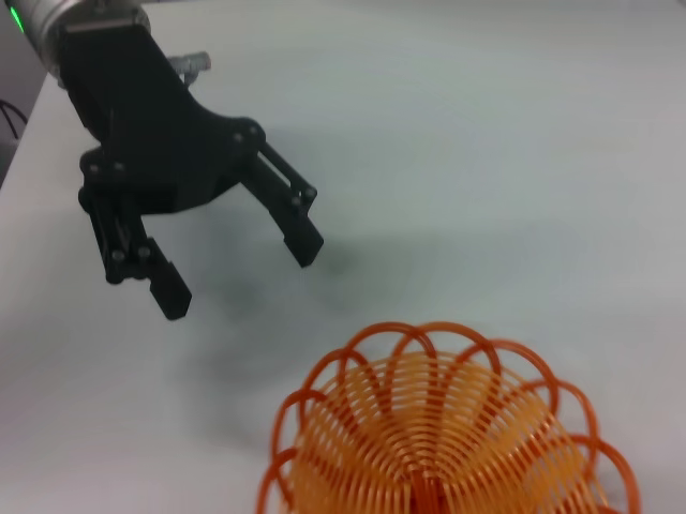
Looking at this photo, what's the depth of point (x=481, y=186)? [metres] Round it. 0.43 metres, roughly.
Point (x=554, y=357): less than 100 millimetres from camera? No.
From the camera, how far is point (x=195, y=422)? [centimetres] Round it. Point (x=195, y=422) sits about 30 centimetres away.
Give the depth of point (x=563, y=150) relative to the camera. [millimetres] Somewhere near 459 millimetres.
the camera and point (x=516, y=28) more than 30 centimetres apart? Yes.
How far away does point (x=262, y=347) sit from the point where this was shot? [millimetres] 329 millimetres from the camera.
